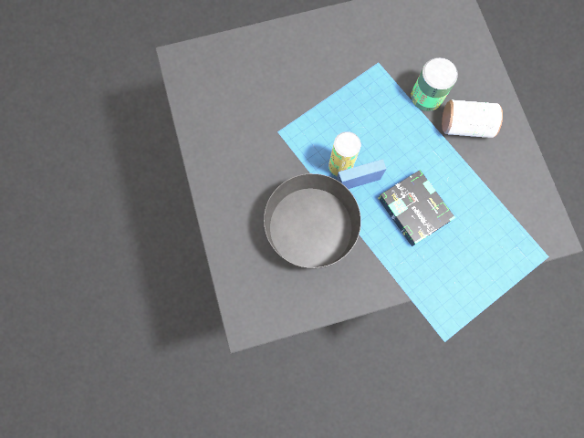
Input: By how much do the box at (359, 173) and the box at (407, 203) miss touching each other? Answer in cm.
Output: 3.2
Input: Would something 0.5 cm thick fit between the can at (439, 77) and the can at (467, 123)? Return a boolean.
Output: True
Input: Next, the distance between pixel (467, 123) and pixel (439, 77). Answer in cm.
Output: 11.7
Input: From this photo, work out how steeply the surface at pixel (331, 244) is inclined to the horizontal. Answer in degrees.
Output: 0
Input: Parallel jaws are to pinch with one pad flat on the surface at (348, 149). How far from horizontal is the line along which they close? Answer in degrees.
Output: 88
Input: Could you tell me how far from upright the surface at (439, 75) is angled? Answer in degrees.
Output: 90
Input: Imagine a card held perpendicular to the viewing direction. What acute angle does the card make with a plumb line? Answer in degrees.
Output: 76
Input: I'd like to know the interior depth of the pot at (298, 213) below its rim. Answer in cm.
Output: 7.1
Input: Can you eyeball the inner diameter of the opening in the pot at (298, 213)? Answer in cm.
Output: 19.2
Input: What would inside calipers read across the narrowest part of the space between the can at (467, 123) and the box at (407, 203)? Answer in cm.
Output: 10.5
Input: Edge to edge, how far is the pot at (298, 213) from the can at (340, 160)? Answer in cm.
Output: 3.2
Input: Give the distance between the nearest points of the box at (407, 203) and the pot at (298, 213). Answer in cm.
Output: 6.9
